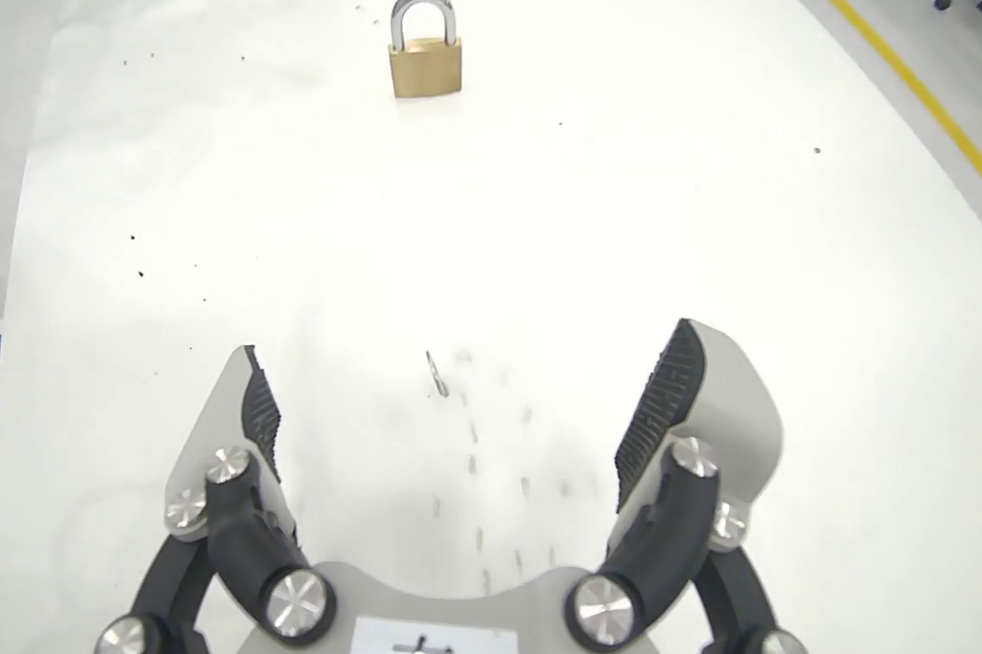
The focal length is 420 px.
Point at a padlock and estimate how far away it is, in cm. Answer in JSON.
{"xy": [424, 65], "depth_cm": 25.5}
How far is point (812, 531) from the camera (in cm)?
16.6
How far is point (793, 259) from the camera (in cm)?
21.3
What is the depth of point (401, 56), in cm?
25.1
